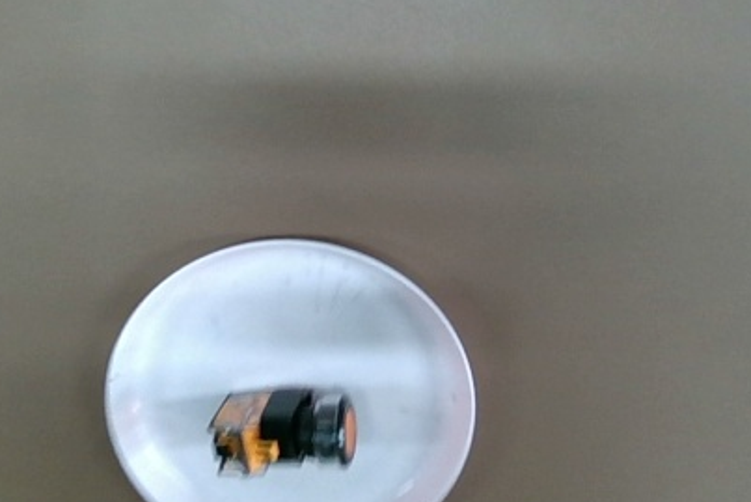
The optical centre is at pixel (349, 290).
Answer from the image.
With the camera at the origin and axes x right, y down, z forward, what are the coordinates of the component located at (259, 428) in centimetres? (-4.3, 6.6, 34.8)
